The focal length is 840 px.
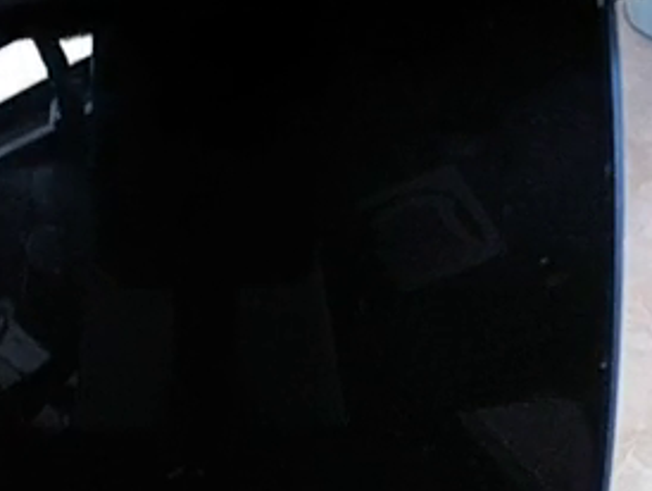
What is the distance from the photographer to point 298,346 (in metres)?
0.069

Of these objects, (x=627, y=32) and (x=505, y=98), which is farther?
(x=627, y=32)

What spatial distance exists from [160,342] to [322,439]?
0.63 inches

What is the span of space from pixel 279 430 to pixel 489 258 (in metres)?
0.023

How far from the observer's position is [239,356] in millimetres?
69

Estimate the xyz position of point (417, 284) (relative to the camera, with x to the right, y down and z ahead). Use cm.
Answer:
(0.8, 0.3, 6.9)

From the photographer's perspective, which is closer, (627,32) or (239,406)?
(239,406)

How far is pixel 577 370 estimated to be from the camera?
7.2 centimetres

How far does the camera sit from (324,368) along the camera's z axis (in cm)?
7.0

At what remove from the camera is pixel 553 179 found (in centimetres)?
6.8

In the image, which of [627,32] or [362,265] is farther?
[627,32]

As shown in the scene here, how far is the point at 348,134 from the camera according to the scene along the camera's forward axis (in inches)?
2.61

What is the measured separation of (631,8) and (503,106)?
393mm

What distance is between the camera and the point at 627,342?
0.304 m

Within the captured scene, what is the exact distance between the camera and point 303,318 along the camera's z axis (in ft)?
0.226

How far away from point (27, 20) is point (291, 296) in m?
0.031

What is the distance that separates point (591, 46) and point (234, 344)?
0.126 feet

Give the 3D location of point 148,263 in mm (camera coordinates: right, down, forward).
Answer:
(-14, 2, 67)

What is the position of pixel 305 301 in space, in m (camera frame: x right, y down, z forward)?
(-0.002, 0.005, 0.069)

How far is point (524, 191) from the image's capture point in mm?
68

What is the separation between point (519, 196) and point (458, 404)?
0.018 m
